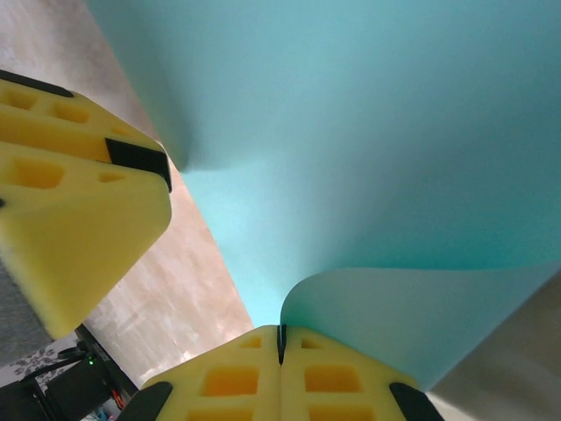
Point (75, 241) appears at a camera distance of 3 in.
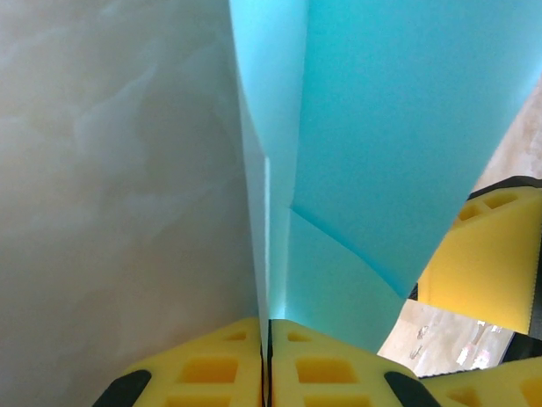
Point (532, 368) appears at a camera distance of 3 in.
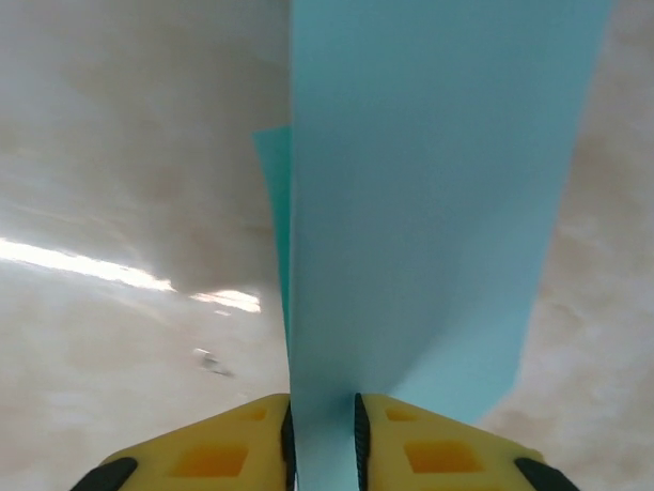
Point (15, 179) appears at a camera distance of 4 in.
